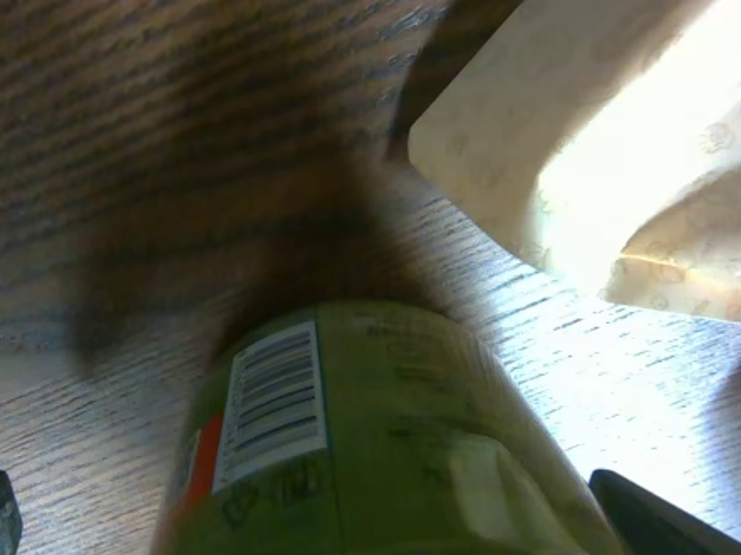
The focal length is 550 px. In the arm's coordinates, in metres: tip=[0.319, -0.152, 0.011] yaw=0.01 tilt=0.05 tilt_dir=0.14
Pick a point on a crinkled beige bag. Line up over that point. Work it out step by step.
Crinkled beige bag: at (631, 136)
Going straight down, the gripper lands at: (298, 425)
Offset right in the picture ≈ 0.042 m
Offset up in the picture ≈ 0.062 m
Picture right, in the arm's axes = (cos(yaw), sin(yaw)) = (cos(0.01), sin(0.01)) = (1.000, 0.010)
Picture up, in the arm's axes = (-sin(yaw), cos(yaw)) = (-0.010, 1.000)
Move = offset right × picture right + offset up × picture up = 0.042 × (1.000, 0.010) + 0.062 × (-0.010, 1.000) = (0.041, 0.062) m
Goal = tip + move = (0.319, -0.152) + (0.041, 0.062) = (0.360, -0.090) m
Length of the move = √(0.041² + 0.062²) = 0.074 m
Lined up before the move (within 0.02 m)? 0.074 ≥ 0.02, so no
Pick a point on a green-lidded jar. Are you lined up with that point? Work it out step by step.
Green-lidded jar: at (378, 485)
Going straight down, the gripper lands at: (298, 425)
Offset right in the picture ≈ 0.006 m
Offset up in the picture ≈ 0.030 m (measured in the arm's xy plane; from this camera angle, the point appears below the landing spot)
Picture right, in the arm's axes = (cos(yaw), sin(yaw)) = (cos(0.01), sin(0.01)) = (1.000, 0.010)
Picture up, in the arm's axes = (-sin(yaw), cos(yaw)) = (-0.010, 1.000)
Move = offset right × picture right + offset up × picture up = 0.006 × (1.000, 0.010) + 0.030 × (-0.010, 1.000) = (0.006, 0.030) m
Goal = tip + move = (0.319, -0.152) + (0.006, 0.030) = (0.325, -0.122) m
Length of the move = √(0.006² + 0.030²) = 0.031 m
Lined up (within 0.02 m)? 0.031 ≥ 0.02, so no
